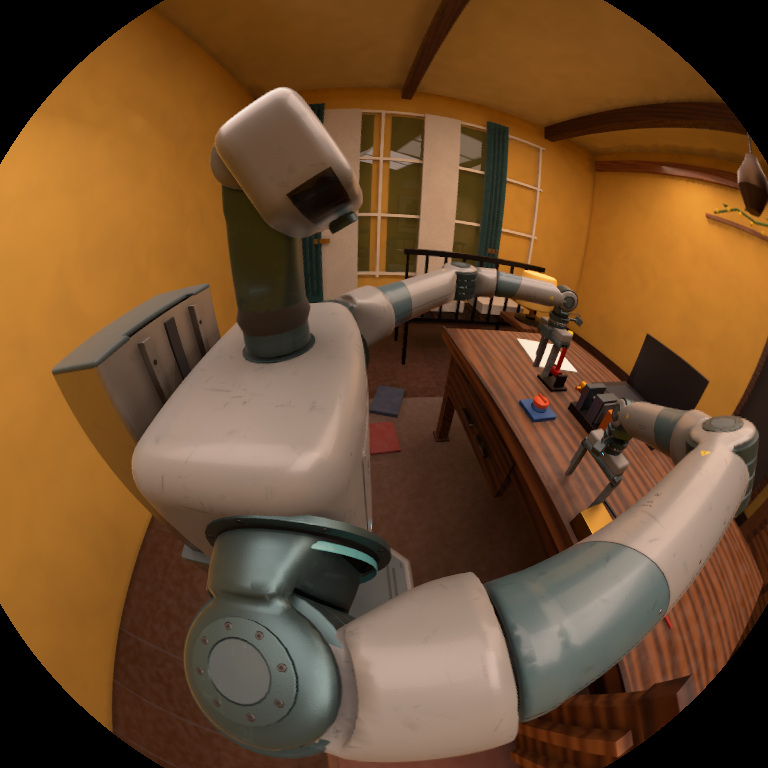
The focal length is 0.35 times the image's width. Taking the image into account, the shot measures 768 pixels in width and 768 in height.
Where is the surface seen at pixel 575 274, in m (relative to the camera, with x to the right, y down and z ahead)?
(3.106, -1.776, 3.290)

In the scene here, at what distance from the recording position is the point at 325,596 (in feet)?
0.405

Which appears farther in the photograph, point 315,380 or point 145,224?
point 145,224

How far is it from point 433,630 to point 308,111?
0.247 meters

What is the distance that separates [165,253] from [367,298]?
180.5 centimetres

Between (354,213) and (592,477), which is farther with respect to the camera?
(592,477)

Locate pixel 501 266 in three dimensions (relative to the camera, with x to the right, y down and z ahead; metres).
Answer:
(1.636, -1.636, 3.220)

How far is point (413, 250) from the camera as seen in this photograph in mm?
2006

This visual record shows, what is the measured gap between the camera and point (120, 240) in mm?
788

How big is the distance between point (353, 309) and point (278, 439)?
353mm

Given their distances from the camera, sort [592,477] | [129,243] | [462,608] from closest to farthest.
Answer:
1. [462,608]
2. [592,477]
3. [129,243]

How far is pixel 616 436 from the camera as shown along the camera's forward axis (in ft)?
1.368

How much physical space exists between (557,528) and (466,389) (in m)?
0.797

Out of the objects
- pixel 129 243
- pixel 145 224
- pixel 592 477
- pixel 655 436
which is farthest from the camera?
pixel 145 224

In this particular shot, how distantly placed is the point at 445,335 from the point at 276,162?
4.554 feet

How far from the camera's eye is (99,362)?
0.112 metres

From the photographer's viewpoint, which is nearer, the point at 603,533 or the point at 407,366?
the point at 603,533

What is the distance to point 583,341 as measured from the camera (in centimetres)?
340.7

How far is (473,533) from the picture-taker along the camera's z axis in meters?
1.207

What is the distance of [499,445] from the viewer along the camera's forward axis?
0.905 m

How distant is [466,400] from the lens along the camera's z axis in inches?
48.27

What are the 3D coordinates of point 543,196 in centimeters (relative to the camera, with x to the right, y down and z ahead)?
(223.5, -262.7, 260.9)

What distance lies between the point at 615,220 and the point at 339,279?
407.0 centimetres
